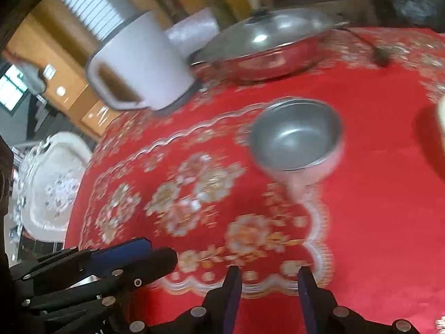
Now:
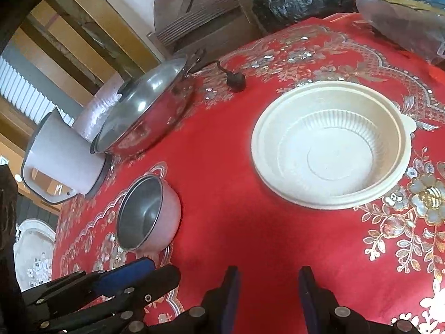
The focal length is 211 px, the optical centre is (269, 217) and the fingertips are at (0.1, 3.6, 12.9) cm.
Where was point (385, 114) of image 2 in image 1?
out of view
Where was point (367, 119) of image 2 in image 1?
out of view
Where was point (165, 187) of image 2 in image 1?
[336, 119]
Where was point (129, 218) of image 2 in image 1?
[272, 133]
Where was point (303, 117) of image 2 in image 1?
out of view
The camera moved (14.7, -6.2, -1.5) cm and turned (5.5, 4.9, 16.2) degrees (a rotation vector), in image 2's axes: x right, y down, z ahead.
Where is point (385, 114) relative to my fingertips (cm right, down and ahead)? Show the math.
Same point in image 1: out of view, so can't triangulate
Estimated depth ≈ 16.0 cm
Right of the camera ≈ 11.0 cm
Down from the camera ≈ -9.8 cm
From the fingertips = (right, down, depth) − fingertips = (11.0, -9.8, 16.0) − (0.1, 3.6, 12.9) = (10.9, -13.4, 3.1) cm
Between the fingers? no
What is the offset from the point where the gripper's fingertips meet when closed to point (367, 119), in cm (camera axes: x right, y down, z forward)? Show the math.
Same point in image 1: out of view, so can't triangulate
Estimated depth ≈ 18.9 cm
Right of the camera ≈ 10.4 cm
Down from the camera ≈ -10.4 cm
From the fingertips = (right, down, depth) − fingertips = (10.4, -10.4, 18.9) − (0.1, 3.6, 12.9) = (10.3, -14.0, 6.0) cm
Between the fingers? no
